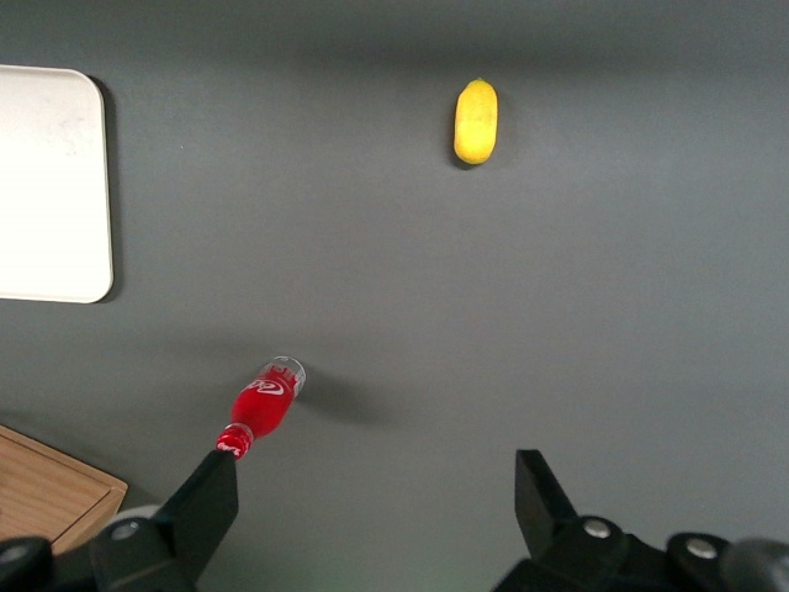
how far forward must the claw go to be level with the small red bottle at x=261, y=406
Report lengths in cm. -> 31.3 cm.
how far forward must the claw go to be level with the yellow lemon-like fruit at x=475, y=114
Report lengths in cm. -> 37.7 cm.
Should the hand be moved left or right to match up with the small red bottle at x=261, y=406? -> Left.
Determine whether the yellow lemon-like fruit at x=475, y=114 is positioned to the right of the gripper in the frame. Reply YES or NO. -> YES.
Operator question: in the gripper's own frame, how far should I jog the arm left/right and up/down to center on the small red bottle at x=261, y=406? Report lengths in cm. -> Left: 13.2 cm / down: 9.9 cm.
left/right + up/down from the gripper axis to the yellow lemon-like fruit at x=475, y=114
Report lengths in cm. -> Right: 8.7 cm / up: 20.0 cm.
